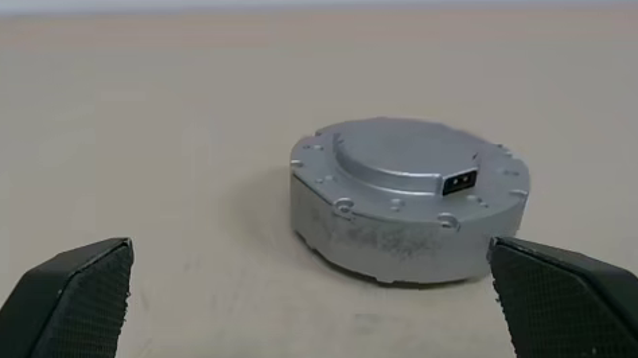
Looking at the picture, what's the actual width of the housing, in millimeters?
84 mm

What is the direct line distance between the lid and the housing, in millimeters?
17 mm

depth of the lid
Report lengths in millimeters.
192 mm

